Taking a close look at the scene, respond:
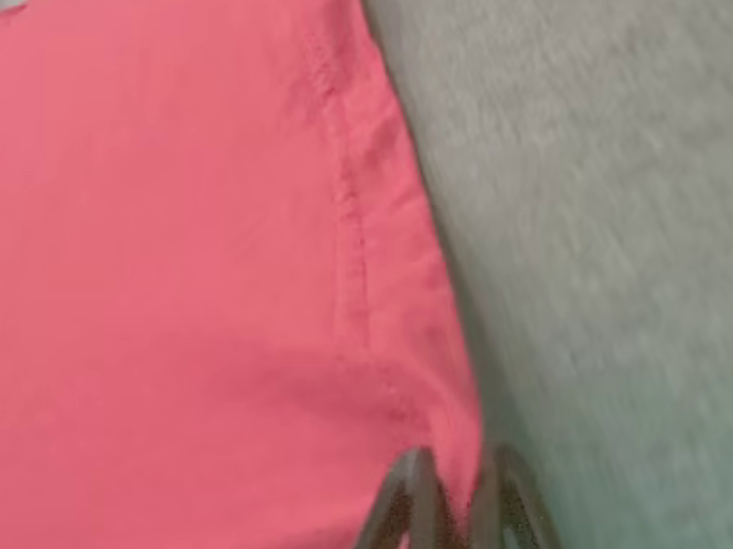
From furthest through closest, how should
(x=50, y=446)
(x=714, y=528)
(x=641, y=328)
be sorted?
(x=50, y=446)
(x=641, y=328)
(x=714, y=528)

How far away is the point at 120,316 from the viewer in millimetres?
173

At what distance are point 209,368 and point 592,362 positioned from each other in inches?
2.56

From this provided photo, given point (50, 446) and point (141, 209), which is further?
point (141, 209)

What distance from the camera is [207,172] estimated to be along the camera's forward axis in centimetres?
19.2

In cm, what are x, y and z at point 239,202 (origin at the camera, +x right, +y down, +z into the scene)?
(-2.4, -1.4, 17.9)

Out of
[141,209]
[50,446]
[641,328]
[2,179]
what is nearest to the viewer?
[641,328]

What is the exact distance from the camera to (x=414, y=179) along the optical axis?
0.156 m

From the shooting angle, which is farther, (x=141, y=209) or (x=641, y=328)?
(x=141, y=209)

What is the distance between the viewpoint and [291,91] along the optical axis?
0.194 m

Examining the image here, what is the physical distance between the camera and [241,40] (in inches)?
8.72

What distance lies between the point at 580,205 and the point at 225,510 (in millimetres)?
72

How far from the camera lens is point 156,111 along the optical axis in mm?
222

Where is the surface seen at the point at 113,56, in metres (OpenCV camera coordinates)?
(-0.068, -0.058, 0.256)

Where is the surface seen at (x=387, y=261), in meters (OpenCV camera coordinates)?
(0.004, -0.002, 0.144)

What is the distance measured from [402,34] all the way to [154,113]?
0.064m

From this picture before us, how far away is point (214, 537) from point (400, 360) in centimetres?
3.7

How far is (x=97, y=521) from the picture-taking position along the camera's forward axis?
0.140 metres

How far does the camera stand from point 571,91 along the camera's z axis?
157mm

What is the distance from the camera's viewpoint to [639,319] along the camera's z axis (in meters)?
0.120
